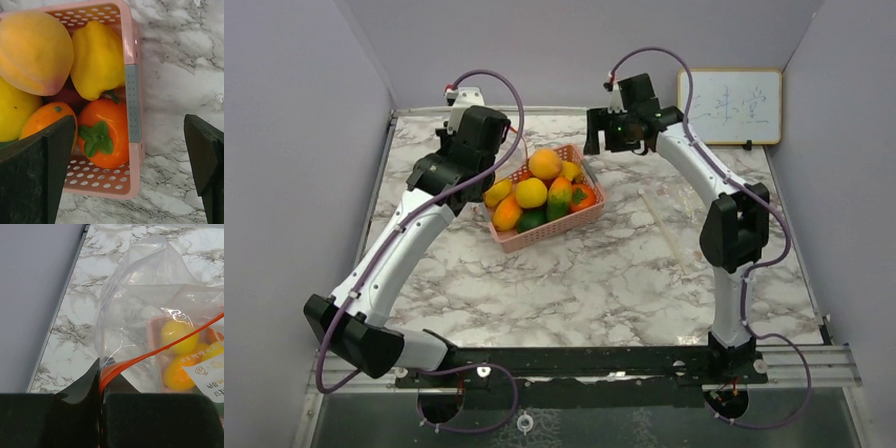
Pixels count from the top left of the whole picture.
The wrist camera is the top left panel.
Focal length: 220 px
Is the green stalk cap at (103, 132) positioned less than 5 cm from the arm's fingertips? nope
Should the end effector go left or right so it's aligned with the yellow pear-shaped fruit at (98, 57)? left
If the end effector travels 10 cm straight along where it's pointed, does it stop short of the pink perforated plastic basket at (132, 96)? nope
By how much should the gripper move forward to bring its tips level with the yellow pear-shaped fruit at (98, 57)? approximately 9.8 cm
